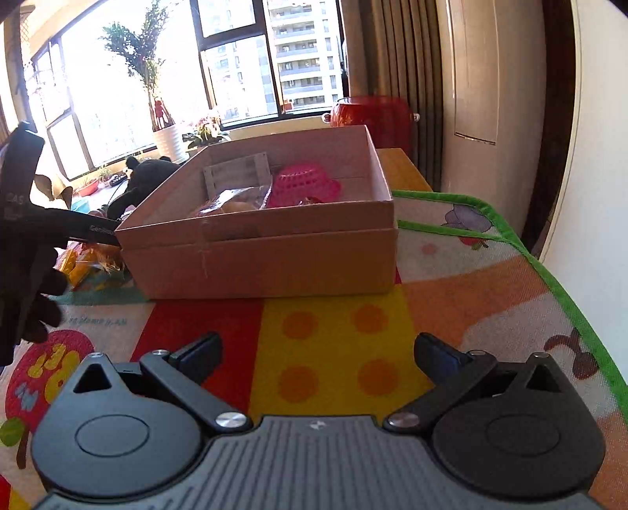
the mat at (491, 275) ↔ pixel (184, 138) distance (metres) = 2.88
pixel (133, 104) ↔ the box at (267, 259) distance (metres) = 3.35
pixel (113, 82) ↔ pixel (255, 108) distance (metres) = 1.71
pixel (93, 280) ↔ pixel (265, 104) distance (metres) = 2.74
